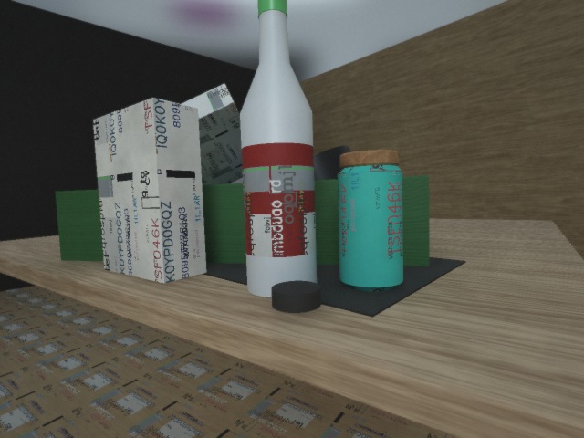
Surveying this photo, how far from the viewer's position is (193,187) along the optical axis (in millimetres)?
421

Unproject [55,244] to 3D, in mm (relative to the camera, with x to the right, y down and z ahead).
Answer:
(-590, 63, 819)

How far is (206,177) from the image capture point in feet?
2.52

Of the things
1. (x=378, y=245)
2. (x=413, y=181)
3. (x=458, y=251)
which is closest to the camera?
(x=378, y=245)

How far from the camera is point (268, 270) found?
323 mm

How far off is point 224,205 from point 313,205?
0.20 metres

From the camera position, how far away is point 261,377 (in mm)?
1360

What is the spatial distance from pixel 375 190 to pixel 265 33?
0.19 m

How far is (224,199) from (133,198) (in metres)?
0.13

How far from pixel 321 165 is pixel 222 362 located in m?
1.24

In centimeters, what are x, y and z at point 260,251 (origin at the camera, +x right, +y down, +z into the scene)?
(-3.1, 3.2, 32.5)

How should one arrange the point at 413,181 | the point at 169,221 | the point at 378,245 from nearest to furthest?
the point at 378,245, the point at 169,221, the point at 413,181

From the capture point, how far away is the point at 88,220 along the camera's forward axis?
21.78 inches

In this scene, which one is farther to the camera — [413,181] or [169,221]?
[413,181]

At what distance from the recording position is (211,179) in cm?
78.2

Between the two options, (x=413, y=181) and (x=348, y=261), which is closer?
(x=348, y=261)

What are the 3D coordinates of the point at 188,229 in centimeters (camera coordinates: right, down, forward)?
(-13.1, 1.3, 41.5)

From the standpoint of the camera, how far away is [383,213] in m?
0.32

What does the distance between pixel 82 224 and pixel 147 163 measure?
0.26 m

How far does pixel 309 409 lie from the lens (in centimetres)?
114.7

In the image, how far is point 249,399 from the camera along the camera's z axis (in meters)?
1.22

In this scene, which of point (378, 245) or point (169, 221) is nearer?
point (378, 245)

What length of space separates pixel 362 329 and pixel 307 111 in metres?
0.21
